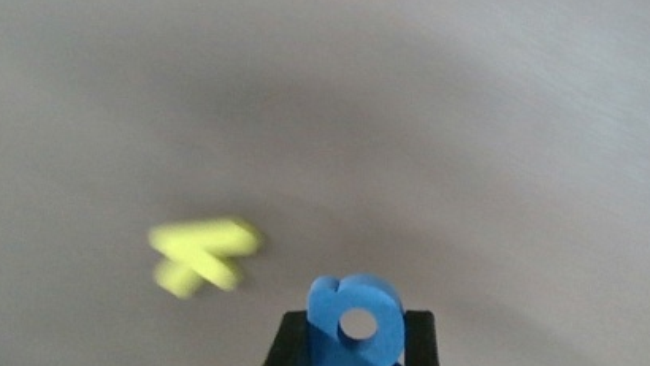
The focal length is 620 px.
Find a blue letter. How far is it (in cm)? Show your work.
Pixel: (355, 346)
Edge pixels: (309, 344), (404, 339)
Size in pixels = √((404 - 309)² + (344 - 339)²) = 95 px
True size ≈ 2.3 cm
Depth = focal length · true size / size in pixels = 620 · 2.3 / 95 = 15.0 cm
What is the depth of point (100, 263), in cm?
22.3
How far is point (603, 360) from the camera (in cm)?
21.0
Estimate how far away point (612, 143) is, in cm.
20.4
